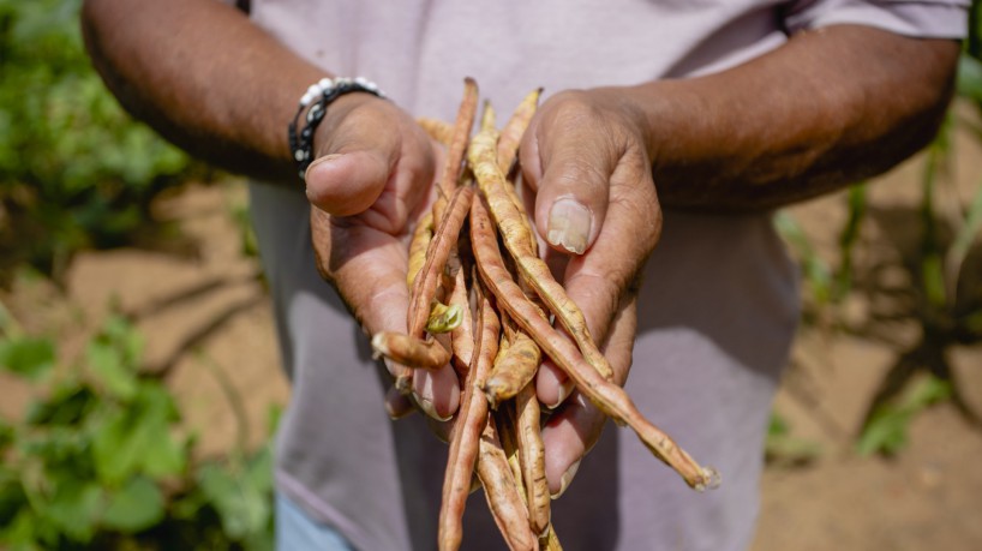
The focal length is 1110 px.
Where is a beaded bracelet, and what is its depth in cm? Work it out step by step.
Pixel: (318, 113)
Edge pixels: (291, 150), (357, 77)
Span in the image = √((357 - 291)² + (150 - 77)²) = 98 px
True span ≈ 5.5 cm
Distance from the camera = focal length · true span / span in the image = 1110 · 5.5 / 98 = 62.3 cm
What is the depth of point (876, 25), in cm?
64.6
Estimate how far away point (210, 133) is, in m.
0.665
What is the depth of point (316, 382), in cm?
70.1
